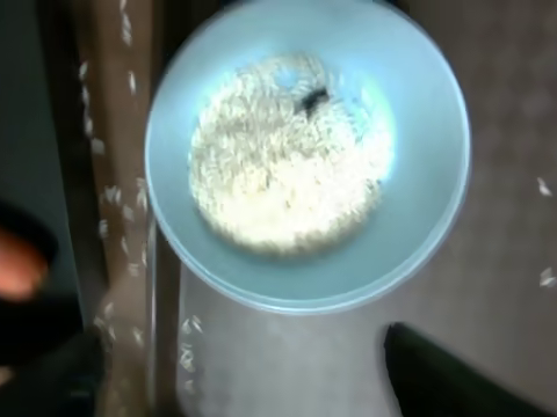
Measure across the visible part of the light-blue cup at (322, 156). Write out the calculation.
Actual size ≈ 12.1 cm
Edges: (145, 156), (469, 156)
Apparent size = 469 - 145 = 324 px
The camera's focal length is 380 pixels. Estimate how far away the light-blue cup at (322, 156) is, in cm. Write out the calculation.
Depth = focal length · actual size / apparent size = 380 · 12.1 / 324 = 14.2 cm
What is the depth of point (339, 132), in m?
0.176
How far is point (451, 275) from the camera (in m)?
0.199
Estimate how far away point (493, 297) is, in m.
0.202
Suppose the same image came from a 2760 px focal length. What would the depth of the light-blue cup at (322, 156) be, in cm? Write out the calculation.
Depth = focal length · actual size / apparent size = 2760 · 12.1 / 324 = 103.1 cm
